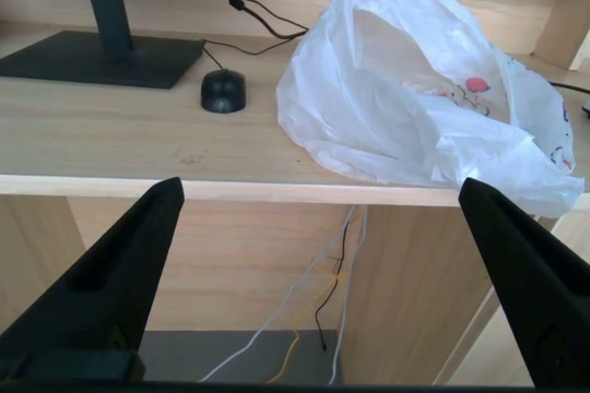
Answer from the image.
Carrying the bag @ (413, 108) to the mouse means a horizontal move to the left in the frame.
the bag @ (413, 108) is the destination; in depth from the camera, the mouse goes closer
